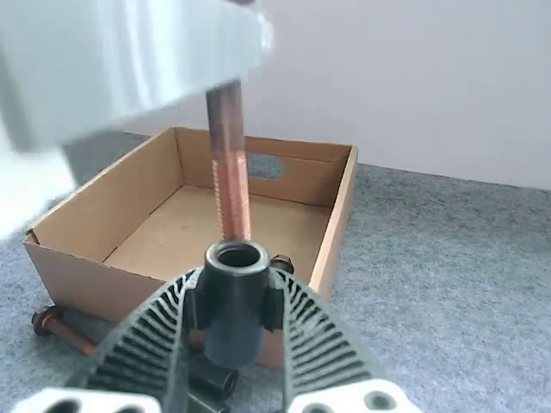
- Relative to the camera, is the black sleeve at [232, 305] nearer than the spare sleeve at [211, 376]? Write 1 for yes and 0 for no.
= 1
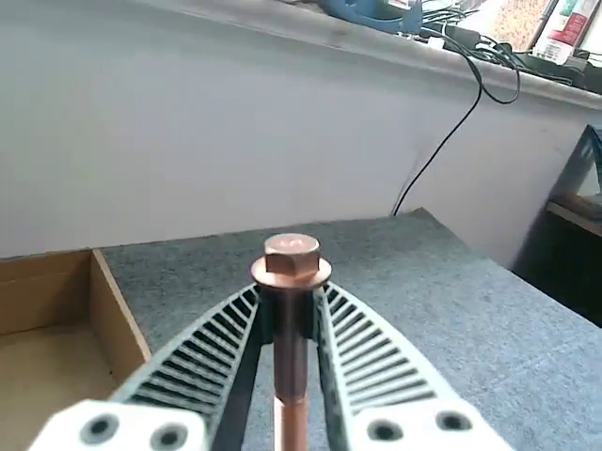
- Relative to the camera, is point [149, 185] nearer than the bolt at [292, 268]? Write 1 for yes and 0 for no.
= 0
